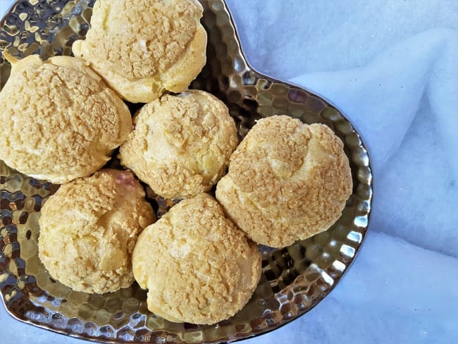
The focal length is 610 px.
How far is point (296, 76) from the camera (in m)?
0.382
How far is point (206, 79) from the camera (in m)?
0.341
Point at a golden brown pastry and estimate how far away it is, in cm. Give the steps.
Position in the image: (285, 182)
Edge pixels: (234, 223), (337, 138)
Span in the image = sqrt((337 - 234)^2 + (223 - 138)^2) = 134 px
Actual span ≈ 6.6 cm
Distance from the camera = focal length * actual span / span in the image = 610 * 6.6 / 134 = 30.0 cm
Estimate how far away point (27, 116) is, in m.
0.291
